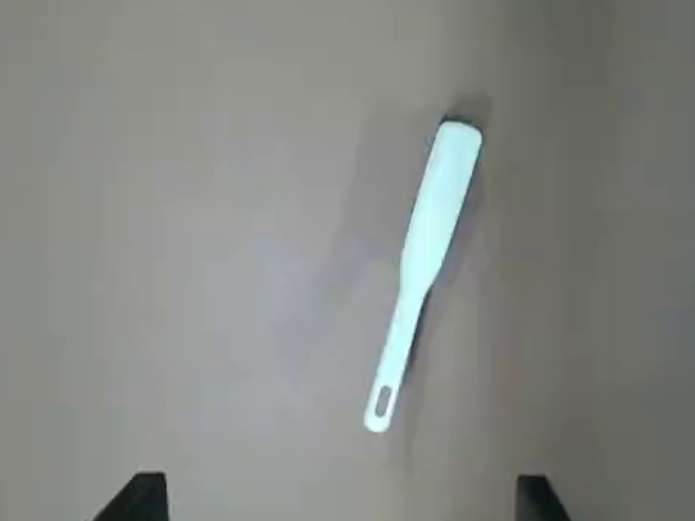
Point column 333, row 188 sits 566 mm from the camera.
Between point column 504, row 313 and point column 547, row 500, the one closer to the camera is point column 547, row 500.
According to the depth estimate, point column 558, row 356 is 573 mm from the camera.
